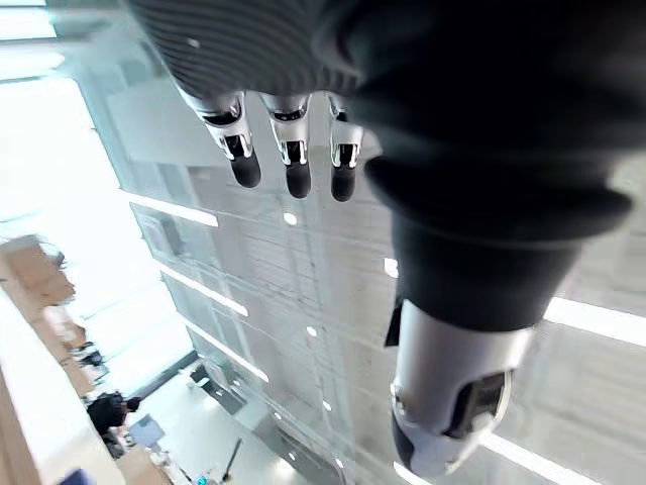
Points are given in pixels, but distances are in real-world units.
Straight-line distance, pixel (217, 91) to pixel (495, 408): 11.9 cm.
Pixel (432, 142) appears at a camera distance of 4.7 cm.
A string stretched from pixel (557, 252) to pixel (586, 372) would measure 221.4 cm.
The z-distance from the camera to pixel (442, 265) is 5.6 cm.
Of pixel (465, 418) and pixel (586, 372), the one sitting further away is pixel (586, 372).
